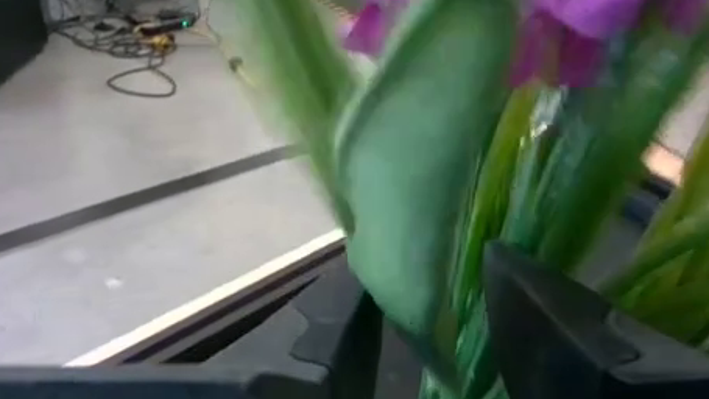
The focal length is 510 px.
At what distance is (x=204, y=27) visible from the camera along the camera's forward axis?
270.5cm

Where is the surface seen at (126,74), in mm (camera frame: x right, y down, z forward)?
(-975, -543, 2210)

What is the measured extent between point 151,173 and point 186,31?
1.21m

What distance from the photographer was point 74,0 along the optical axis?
8.664 ft

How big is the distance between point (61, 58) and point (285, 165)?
1.18 metres

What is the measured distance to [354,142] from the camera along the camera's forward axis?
0.245 ft

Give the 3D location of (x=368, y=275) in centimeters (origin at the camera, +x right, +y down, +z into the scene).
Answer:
(0.2, 1.2, 8.2)

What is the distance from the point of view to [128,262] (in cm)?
144.0

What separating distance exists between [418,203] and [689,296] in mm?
86

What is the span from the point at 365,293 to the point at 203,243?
1519 millimetres

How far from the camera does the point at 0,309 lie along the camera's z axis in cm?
127.6

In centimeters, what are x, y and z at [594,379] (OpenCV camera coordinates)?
(2.9, 2.2, 6.0)

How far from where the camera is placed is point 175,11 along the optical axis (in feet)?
9.08

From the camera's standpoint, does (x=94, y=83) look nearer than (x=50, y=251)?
No

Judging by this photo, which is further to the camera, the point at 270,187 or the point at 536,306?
the point at 270,187

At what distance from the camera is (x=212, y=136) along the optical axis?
196.1cm

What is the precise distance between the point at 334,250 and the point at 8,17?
2170 millimetres

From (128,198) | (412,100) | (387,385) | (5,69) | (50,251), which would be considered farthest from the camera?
(5,69)

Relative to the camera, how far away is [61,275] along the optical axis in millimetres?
1379

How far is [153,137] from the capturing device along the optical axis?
6.220 ft

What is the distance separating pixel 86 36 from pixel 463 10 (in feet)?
9.06

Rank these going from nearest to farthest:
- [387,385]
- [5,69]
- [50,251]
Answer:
[387,385], [50,251], [5,69]

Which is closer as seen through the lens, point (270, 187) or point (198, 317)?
point (198, 317)
